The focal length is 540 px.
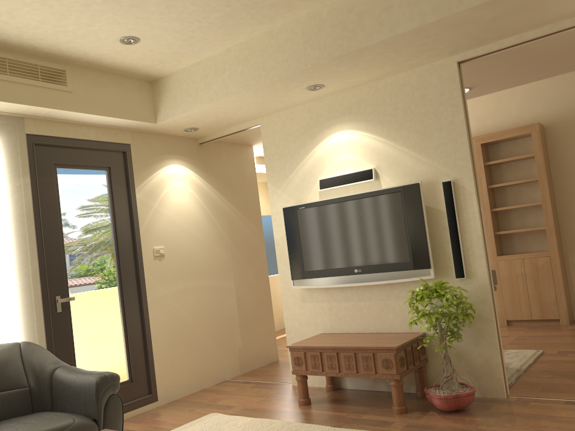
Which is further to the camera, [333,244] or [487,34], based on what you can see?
[333,244]

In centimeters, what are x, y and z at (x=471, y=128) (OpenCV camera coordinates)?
(249, -118, 727)

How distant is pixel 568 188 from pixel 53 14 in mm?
5918

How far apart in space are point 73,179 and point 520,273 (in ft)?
17.2

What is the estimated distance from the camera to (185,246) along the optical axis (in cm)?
550

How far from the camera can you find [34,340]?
162 inches

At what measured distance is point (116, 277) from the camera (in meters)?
4.87

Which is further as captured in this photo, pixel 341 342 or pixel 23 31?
pixel 341 342

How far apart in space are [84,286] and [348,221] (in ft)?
7.62

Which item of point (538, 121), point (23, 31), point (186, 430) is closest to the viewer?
point (23, 31)

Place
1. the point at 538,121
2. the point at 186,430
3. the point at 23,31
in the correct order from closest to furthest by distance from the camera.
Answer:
the point at 23,31
the point at 186,430
the point at 538,121

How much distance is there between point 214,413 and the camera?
4509 millimetres

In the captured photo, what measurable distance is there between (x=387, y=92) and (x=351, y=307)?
1861 millimetres

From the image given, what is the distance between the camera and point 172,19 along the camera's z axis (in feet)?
12.5

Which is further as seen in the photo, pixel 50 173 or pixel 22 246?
pixel 50 173

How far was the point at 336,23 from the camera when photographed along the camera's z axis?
383 centimetres

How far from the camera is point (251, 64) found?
431cm

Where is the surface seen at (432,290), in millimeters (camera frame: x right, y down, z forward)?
(1053, 547, 3918)

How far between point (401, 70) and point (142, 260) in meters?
2.86

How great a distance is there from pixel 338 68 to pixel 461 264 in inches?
69.3

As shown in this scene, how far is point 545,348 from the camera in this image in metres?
5.35

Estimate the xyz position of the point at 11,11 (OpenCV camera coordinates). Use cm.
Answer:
(-176, -129, 344)

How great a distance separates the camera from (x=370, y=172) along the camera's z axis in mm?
4535
